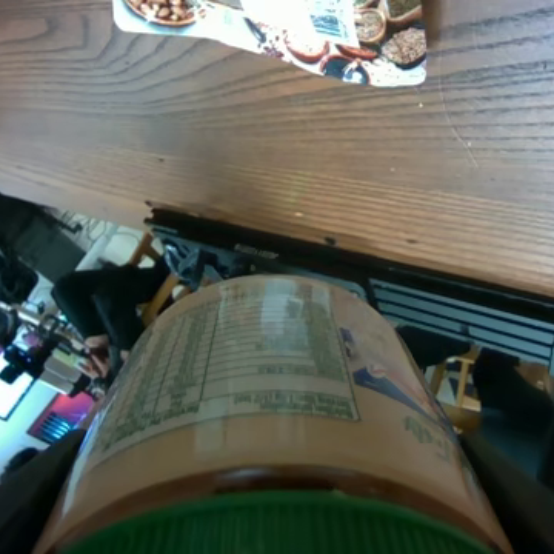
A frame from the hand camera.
From the gripper's perspective, how far above or below its aim is the snack bag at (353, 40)? No need to be exact. -> Up 0.07 m.
Right or left: which way to slide the gripper toward the snack bag? -> Right.
How far does the TCP still need to travel forward to reach the level of the snack bag? No need to be exact. -> About 0.14 m.
